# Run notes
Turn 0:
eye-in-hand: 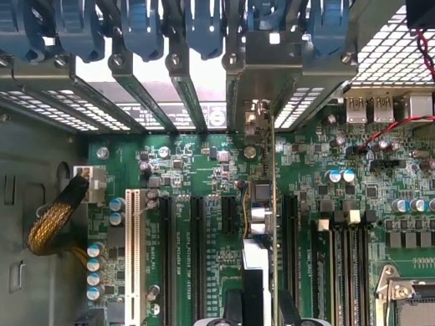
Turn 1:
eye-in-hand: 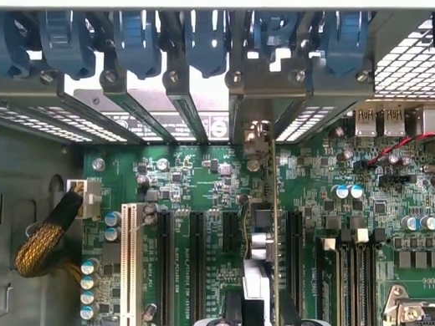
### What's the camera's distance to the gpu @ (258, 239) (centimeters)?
14.6

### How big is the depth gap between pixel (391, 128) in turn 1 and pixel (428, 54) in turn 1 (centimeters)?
7.5

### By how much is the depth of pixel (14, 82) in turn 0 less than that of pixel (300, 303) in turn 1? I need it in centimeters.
7.9

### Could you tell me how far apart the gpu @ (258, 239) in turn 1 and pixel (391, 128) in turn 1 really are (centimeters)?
11.6

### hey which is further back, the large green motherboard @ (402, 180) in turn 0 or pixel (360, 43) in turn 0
large green motherboard @ (402, 180) in turn 0

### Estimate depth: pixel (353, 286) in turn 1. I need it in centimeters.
20.2

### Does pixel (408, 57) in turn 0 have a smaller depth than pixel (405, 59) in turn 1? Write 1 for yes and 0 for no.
0

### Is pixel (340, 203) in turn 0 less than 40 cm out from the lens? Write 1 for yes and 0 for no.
1

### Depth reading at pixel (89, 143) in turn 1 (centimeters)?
21.3

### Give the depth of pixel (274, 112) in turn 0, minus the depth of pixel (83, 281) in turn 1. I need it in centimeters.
-2.9

